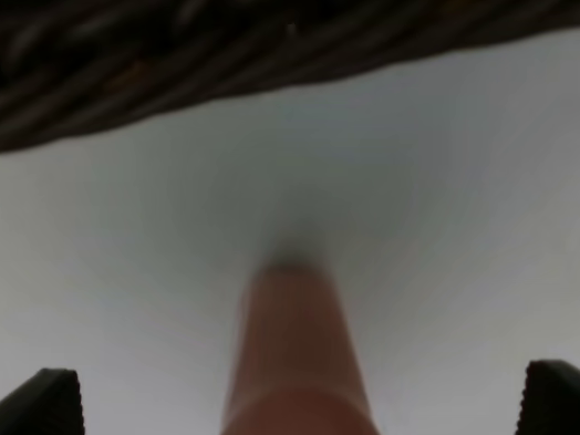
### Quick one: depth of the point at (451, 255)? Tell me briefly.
The range from the camera to the point at (451, 255) is 7.3 inches.

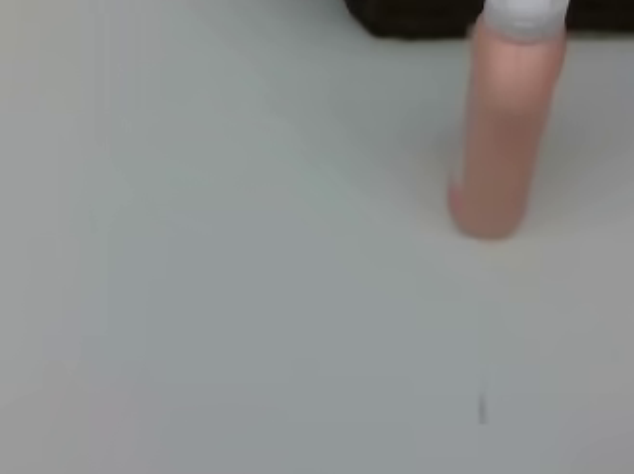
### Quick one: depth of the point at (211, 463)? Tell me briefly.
The range from the camera to the point at (211, 463) is 15.7 inches.

